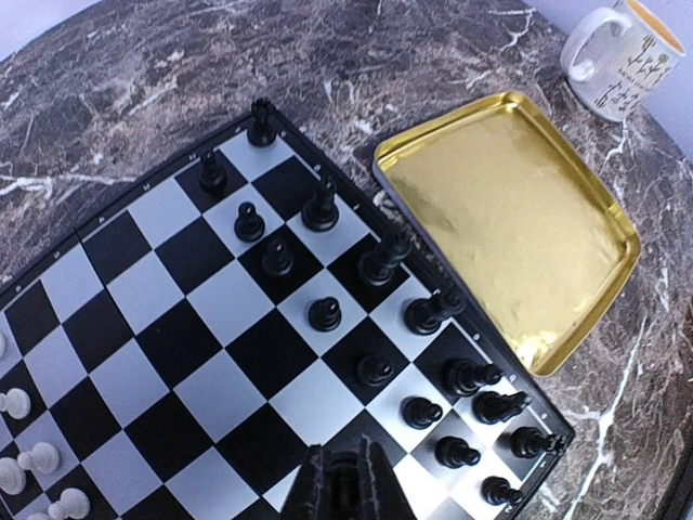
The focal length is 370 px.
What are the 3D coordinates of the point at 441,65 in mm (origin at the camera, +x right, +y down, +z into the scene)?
(91, -171, 286)

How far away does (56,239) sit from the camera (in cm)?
16.7

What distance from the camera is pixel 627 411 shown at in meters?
0.196

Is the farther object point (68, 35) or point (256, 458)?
point (68, 35)

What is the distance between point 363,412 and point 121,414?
0.374 ft

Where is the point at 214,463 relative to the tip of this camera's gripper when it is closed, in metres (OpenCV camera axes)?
(-0.057, 0.036, 0.051)

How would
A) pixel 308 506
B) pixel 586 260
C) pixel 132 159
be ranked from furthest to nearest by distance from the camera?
pixel 586 260 → pixel 132 159 → pixel 308 506

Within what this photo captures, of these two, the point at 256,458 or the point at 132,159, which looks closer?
the point at 256,458

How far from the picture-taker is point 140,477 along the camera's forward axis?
134mm

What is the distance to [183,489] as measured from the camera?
13.6 cm

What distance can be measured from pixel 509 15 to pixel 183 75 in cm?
38.6

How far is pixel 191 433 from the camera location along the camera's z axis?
0.146 meters

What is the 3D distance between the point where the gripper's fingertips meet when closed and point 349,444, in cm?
7.0

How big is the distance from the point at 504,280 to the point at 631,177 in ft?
0.739

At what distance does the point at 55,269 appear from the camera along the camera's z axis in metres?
0.161

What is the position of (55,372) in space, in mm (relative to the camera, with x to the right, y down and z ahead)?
(-141, 55, 143)

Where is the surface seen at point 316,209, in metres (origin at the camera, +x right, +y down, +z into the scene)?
(-0.010, -0.026, 0.185)

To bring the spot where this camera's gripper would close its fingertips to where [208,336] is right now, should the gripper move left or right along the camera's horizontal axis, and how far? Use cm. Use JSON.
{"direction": "left", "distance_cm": 6.3}

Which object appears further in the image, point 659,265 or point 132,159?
point 659,265

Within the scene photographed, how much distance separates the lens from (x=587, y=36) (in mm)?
238

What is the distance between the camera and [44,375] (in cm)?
14.1

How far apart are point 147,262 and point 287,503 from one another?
147 millimetres

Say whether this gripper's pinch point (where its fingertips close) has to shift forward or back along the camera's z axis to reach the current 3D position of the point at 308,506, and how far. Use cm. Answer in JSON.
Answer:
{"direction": "back", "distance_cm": 3.1}

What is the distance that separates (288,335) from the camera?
0.557ft

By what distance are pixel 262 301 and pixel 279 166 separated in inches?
3.07

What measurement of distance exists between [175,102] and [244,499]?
24.8 centimetres

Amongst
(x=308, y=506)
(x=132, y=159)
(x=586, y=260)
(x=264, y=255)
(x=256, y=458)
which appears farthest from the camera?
(x=586, y=260)
